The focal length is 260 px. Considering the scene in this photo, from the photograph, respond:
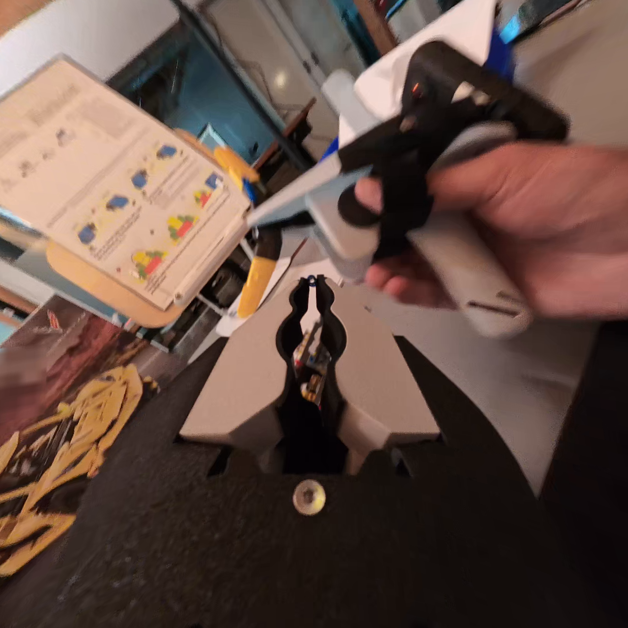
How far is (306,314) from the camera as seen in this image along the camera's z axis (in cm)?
39.6

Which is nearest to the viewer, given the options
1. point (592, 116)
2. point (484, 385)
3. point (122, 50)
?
point (484, 385)

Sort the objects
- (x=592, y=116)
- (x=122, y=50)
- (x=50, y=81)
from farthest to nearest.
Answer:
(x=122, y=50) > (x=50, y=81) > (x=592, y=116)

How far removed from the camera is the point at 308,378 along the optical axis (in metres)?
0.277

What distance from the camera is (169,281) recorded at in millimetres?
467

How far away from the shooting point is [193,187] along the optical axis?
496 millimetres

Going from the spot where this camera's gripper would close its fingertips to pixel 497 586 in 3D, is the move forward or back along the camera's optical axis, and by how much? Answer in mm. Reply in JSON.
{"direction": "back", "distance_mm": 113}

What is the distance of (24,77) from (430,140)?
14.582ft

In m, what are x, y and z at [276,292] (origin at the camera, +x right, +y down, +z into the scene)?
(-0.076, -0.043, 0.538)

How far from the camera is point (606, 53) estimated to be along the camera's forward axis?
29.8 centimetres

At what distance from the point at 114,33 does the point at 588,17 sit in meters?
4.488

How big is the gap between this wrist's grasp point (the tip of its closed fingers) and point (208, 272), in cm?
38.8

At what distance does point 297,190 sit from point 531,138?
0.132 meters

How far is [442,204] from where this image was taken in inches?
5.04

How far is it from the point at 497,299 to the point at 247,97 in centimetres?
79.7

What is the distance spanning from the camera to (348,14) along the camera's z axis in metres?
4.364

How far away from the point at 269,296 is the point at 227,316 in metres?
0.156

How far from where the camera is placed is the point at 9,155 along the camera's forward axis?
1.457 ft

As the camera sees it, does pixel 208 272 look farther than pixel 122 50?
No

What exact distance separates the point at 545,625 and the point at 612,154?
0.141m

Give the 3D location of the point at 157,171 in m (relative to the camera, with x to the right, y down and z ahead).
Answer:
(-0.289, -0.262, 0.485)

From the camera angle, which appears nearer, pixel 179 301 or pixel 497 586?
pixel 497 586

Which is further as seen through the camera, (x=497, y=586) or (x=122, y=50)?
(x=122, y=50)

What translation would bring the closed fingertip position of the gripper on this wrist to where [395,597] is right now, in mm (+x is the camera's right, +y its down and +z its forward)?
(12, 56, -114)

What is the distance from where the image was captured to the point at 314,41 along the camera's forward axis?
419.9 cm

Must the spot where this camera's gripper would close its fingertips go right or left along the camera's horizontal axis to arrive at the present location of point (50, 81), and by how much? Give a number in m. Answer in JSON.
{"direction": "left", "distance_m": 0.476}

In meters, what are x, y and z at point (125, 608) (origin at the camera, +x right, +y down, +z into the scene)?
(-0.027, 0.042, 0.038)
